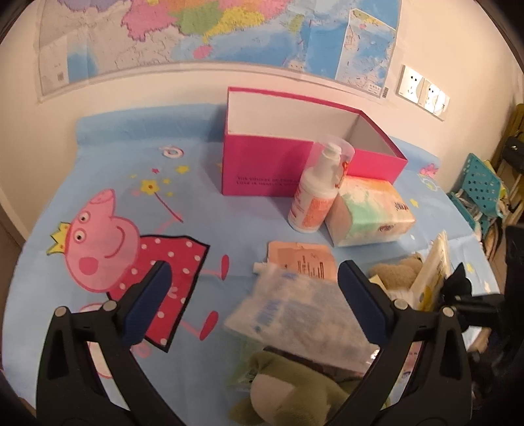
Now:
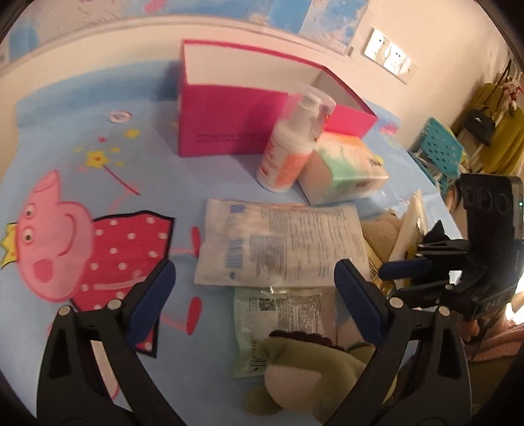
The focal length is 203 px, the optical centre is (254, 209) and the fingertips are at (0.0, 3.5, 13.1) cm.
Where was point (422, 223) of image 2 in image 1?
[444, 265]
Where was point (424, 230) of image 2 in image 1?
[447, 273]
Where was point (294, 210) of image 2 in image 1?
[316, 250]
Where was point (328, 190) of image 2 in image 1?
[349, 233]
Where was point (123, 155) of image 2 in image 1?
[172, 187]
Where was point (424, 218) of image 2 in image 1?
[448, 260]
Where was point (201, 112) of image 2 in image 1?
[240, 159]
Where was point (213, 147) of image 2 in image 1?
[251, 189]
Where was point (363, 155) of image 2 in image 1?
[388, 199]
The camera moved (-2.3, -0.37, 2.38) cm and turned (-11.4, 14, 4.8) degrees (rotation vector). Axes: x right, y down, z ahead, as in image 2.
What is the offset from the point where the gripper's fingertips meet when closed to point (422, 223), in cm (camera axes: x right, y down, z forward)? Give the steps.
Match in image 1: (444, 265)
Lens distortion: too large to triangulate
Depth ~ 18.7 cm
Right of the camera ~ 20.8 cm
Down from the camera ~ 1.7 cm
From the fingertips = (right, down, depth) - fingertips = (20.8, 1.7, 18.7) - (0.0, 3.5, 13.1) = (20.8, -1.8, 5.6) cm
Between the fingers? no
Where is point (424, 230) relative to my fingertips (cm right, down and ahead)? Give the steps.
Match in image 1: (447, 273)
Lens distortion: too large to triangulate
Depth ~ 18.9 cm
Right of the camera ~ 21.8 cm
Down from the camera ~ 2.7 cm
From the fingertips = (right, down, depth) - fingertips = (21.8, 2.7, 18.9) - (0.0, 3.5, 13.1) = (21.8, -0.8, 5.8) cm
Between the fingers? no
